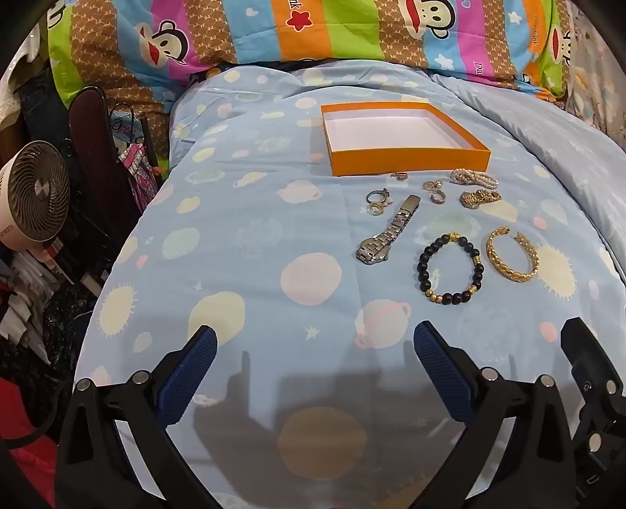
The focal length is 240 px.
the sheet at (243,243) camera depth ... 8.6 inches
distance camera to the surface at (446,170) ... 9.7 inches
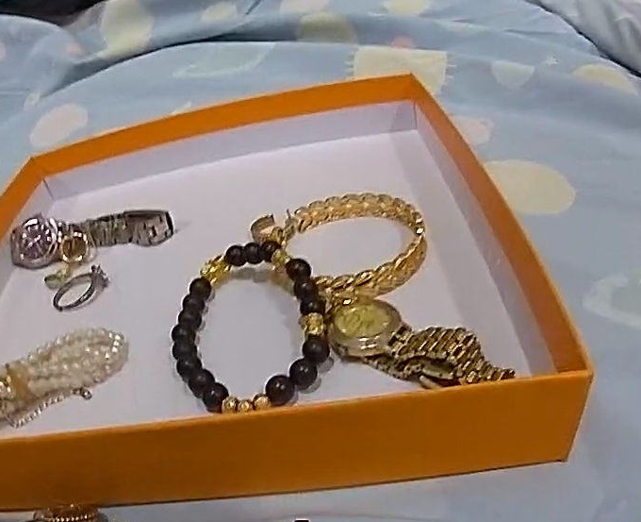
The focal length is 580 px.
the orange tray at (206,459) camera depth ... 4.9 inches
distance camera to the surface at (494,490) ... 5.0 inches
